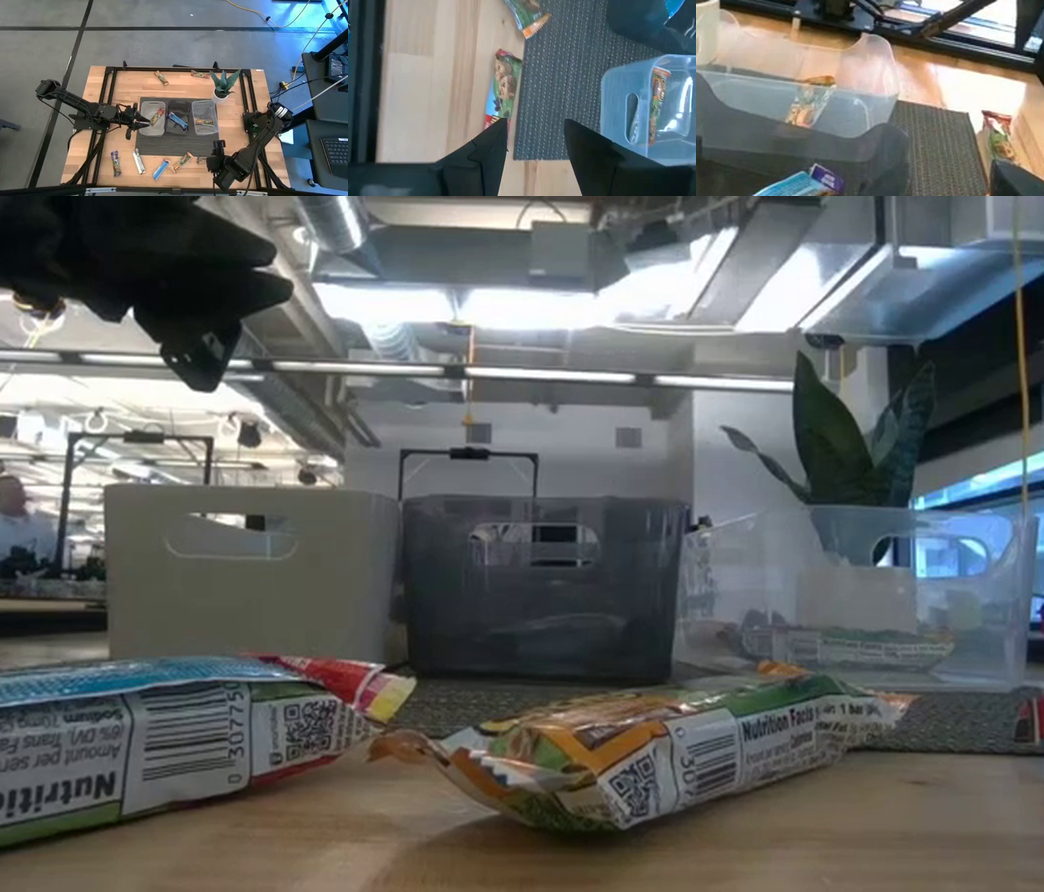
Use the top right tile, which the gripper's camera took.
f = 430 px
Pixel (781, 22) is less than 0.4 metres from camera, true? no
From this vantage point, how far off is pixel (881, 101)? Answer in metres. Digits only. 0.383
